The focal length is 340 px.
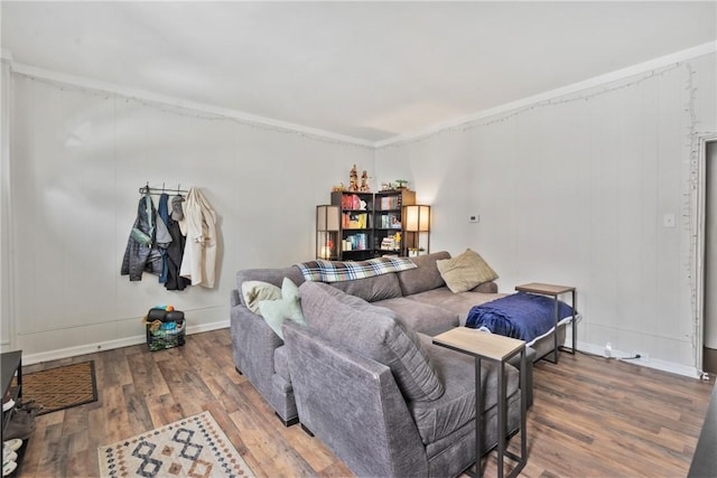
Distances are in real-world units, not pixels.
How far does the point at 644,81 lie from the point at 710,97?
51 centimetres

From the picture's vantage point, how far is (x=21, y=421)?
6.49ft

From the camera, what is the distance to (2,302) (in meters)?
3.03

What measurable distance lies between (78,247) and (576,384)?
472 cm

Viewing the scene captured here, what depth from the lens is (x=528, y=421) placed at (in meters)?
2.22

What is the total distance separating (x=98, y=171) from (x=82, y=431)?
2523mm

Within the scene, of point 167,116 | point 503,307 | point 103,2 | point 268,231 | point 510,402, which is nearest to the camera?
point 510,402

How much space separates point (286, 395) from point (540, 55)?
3.34 meters

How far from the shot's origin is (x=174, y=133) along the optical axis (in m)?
3.97

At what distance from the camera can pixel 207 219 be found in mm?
4023

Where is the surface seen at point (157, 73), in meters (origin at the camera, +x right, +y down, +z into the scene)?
(-1.94, -1.60, 3.31)

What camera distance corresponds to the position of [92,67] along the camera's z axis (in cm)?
319

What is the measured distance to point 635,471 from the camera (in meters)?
1.78

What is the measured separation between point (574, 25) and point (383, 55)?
1.42 meters

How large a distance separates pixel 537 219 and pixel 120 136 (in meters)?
4.62

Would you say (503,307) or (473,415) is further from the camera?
(503,307)

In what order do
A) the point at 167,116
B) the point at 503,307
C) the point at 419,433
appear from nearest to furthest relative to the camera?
1. the point at 419,433
2. the point at 503,307
3. the point at 167,116

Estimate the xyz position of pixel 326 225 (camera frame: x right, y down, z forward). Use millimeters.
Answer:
(-474, -200, 5094)

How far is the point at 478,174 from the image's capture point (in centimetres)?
441

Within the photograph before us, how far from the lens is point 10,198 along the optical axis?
310cm

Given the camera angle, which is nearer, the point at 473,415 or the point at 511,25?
the point at 473,415

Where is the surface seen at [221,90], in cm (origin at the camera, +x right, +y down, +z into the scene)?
(-148, -160, 370)

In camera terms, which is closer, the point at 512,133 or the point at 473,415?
the point at 473,415
